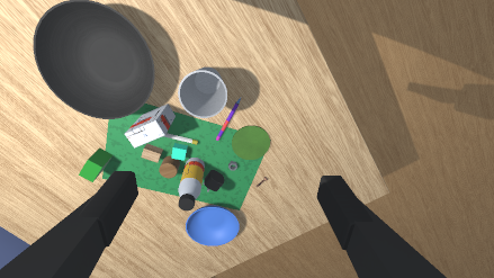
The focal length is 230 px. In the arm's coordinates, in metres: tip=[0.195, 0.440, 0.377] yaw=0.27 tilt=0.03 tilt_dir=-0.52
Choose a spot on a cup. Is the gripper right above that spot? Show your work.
Cup: pixel (203, 92)
Where the gripper would land: (227, 62)
Gap right in the picture ≈ -0.049 m
Gap up in the picture ≈ -0.060 m
Picture right, in the arm's axes = (cos(yaw), sin(yaw)) = (cos(0.27), sin(0.27)) = (0.964, 0.267)
Picture up, in the arm's axes = (-sin(yaw), cos(yaw)) = (-0.267, 0.964)
Move = gap right × picture right + gap up × picture up = -0.049 × (0.964, 0.267) + (-0.060) × (-0.267, 0.964) = (-0.031, -0.071) m
Goal = tip + move = (0.195, 0.440) + (-0.031, -0.071) = (0.164, 0.369) m
Distance to move = √((-0.031)² + (-0.071)²) = 0.077 m
Lined up (within 0.02 m)? 0.077 ≥ 0.02, so no
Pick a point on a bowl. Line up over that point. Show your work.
Bowl: pixel (93, 59)
Where the gripper would land: (227, 62)
Gap right in the picture ≈ -0.250 m
Gap up in the picture ≈ -0.001 m
Picture right, in the arm's axes = (cos(yaw), sin(yaw)) = (cos(0.27), sin(0.27)) = (0.964, 0.267)
Picture up, in the arm's axes = (-sin(yaw), cos(yaw)) = (-0.267, 0.964)
Move = gap right × picture right + gap up × picture up = -0.250 × (0.964, 0.267) + (-0.001) × (-0.267, 0.964) = (-0.241, -0.068) m
Goal = tip + move = (0.195, 0.440) + (-0.241, -0.068) = (-0.046, 0.372) m
Distance to move = √((-0.241)² + (-0.068)²) = 0.250 m
Lined up already (within 0.02 m)? 0.250 ≥ 0.02, so no
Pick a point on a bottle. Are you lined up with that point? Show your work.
Bottle: pixel (190, 184)
Where the gripper would land: (227, 62)
Gap right in the picture ≈ -0.068 m
Gap up in the picture ≈ -0.217 m
Picture right, in the arm's axes = (cos(yaw), sin(yaw)) = (cos(0.27), sin(0.27)) = (0.964, 0.267)
Picture up, in the arm's axes = (-sin(yaw), cos(yaw)) = (-0.267, 0.964)
Move = gap right × picture right + gap up × picture up = -0.068 × (0.964, 0.267) + (-0.217) × (-0.267, 0.964) = (-0.008, -0.227) m
Goal = tip + move = (0.195, 0.440) + (-0.008, -0.227) = (0.187, 0.213) m
Distance to move = √((-0.008)² + (-0.227)²) = 0.227 m
Lined up (within 0.02 m)? 0.227 ≥ 0.02, so no
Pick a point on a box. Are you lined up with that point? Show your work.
Box: pixel (151, 126)
Where the gripper would land: (227, 62)
Gap right in the picture ≈ -0.131 m
Gap up in the picture ≈ -0.097 m
Picture right, in the arm's axes = (cos(yaw), sin(yaw)) = (cos(0.27), sin(0.27)) = (0.964, 0.267)
Picture up, in the arm's axes = (-sin(yaw), cos(yaw)) = (-0.267, 0.964)
Move = gap right × picture right + gap up × picture up = -0.131 × (0.964, 0.267) + (-0.097) × (-0.267, 0.964) = (-0.100, -0.128) m
Goal = tip + move = (0.195, 0.440) + (-0.100, -0.128) = (0.095, 0.312) m
Distance to move = √((-0.100)² + (-0.128)²) = 0.162 m
Lined up (within 0.02 m)? 0.162 ≥ 0.02, so no
